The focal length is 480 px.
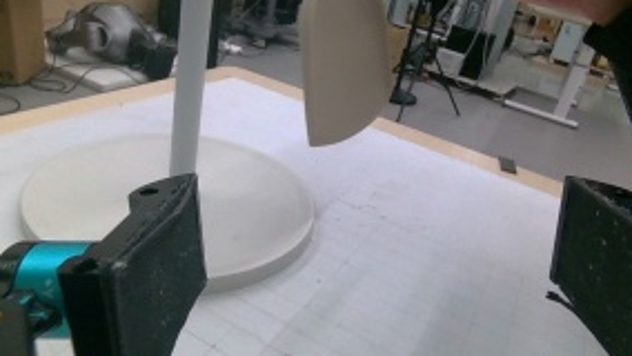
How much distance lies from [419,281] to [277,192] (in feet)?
0.438

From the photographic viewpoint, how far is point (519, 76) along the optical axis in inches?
161.36

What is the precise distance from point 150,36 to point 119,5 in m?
0.204

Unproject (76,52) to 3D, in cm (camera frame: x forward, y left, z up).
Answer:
(246.9, 120.5, 63.5)

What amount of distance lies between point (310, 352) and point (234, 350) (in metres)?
0.042

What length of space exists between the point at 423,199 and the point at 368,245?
0.110 m

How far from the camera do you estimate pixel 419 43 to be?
3508 mm

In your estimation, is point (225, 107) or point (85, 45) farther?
point (85, 45)

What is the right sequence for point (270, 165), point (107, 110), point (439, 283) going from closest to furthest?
1. point (439, 283)
2. point (270, 165)
3. point (107, 110)

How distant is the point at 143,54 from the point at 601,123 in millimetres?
3179

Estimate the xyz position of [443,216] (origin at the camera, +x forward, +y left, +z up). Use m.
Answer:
(0.437, -0.117, -0.035)

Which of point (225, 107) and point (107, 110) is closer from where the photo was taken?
point (107, 110)

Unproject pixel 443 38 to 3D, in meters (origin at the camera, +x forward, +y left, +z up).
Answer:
(3.593, -0.961, 1.044)

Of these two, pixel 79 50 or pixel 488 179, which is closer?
pixel 488 179

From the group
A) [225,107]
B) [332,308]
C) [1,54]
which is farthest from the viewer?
[1,54]

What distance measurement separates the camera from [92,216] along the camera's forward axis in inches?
12.77

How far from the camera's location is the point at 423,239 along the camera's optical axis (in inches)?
15.65

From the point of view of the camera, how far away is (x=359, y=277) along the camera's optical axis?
1.106 feet

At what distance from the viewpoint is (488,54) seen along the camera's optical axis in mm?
3580

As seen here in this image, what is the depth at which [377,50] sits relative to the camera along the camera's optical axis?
0.293m

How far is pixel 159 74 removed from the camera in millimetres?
2420

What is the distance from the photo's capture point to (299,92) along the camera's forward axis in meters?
0.714

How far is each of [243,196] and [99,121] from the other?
0.192m
